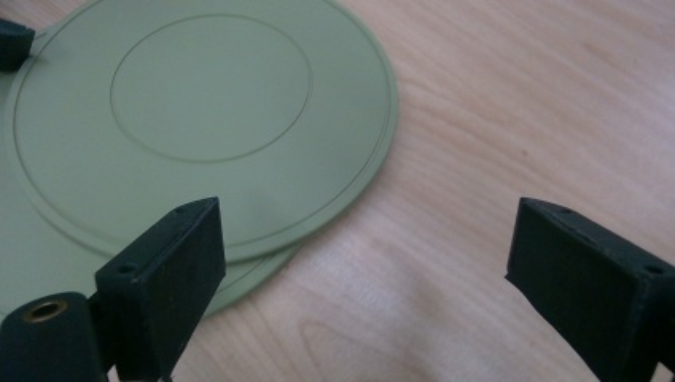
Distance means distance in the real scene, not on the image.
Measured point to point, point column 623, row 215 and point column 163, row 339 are nineteen centimetres apart.
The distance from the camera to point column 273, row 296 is thirteen centimetres.
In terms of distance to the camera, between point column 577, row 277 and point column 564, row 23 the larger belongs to point column 564, row 23.
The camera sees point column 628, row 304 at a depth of six centimetres.
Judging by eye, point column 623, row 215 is fifteen centimetres from the camera.
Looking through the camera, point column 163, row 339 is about six centimetres away.
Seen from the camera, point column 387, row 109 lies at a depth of sixteen centimetres.
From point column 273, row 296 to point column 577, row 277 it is nine centimetres.
